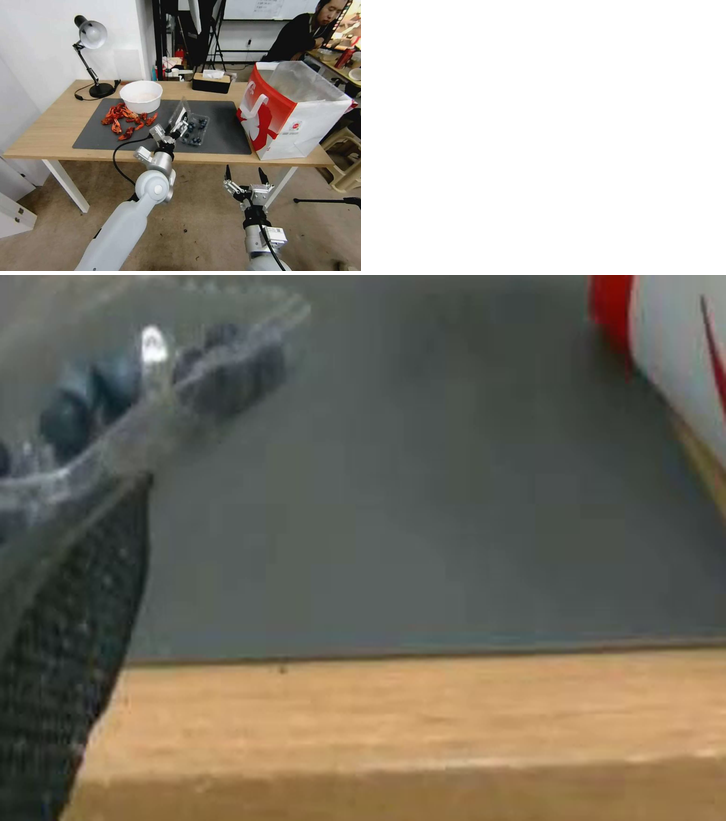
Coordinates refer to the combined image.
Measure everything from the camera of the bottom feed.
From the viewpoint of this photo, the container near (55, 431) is 391 mm away.
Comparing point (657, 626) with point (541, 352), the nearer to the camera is point (657, 626).
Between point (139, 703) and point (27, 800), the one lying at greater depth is point (139, 703).
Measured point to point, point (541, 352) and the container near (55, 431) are 233 mm apart.
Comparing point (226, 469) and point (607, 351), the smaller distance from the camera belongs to point (226, 469).
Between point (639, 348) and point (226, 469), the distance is 187 mm.
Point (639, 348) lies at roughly 399 mm from the camera.
